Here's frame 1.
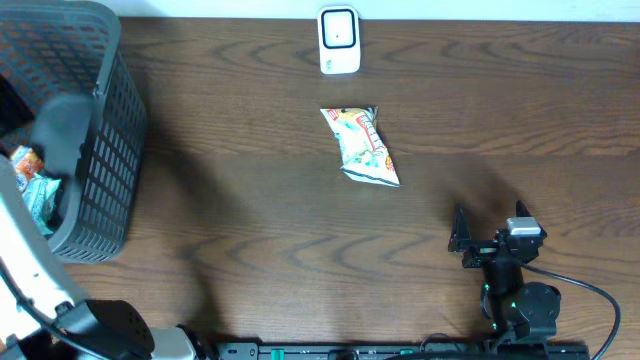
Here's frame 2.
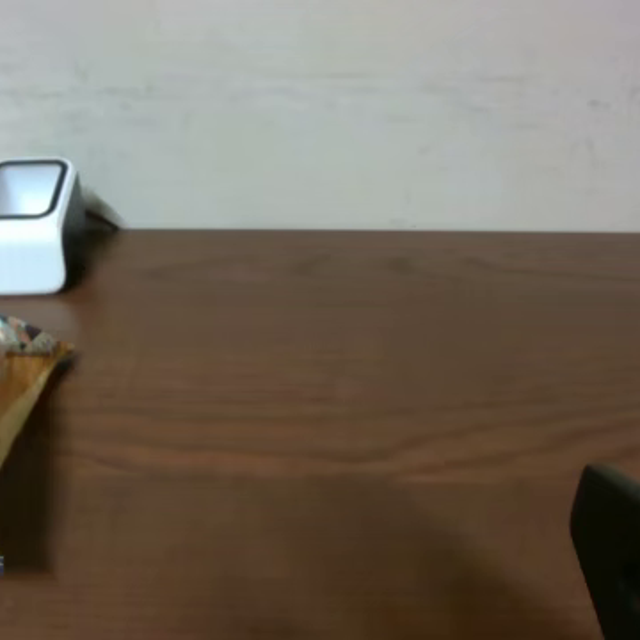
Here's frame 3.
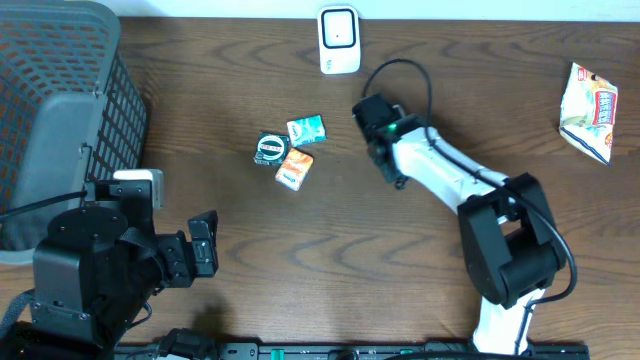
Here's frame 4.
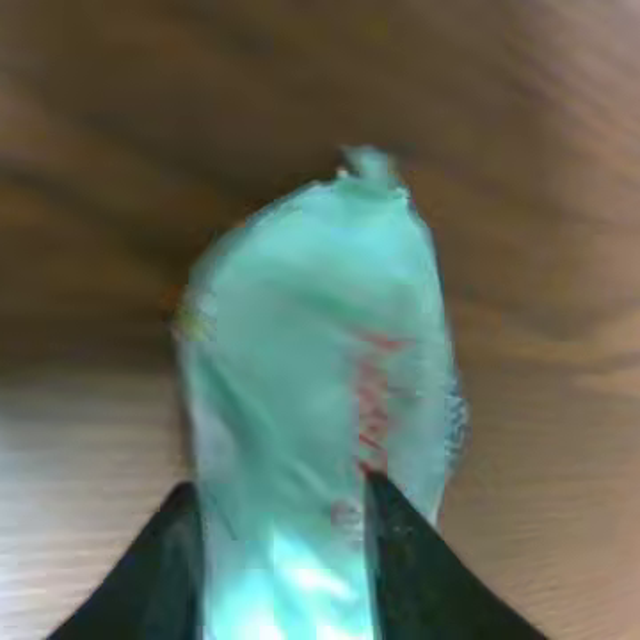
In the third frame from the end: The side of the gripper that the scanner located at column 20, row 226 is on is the left.
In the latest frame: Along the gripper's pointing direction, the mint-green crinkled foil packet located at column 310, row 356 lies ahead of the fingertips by 3.8 centimetres.
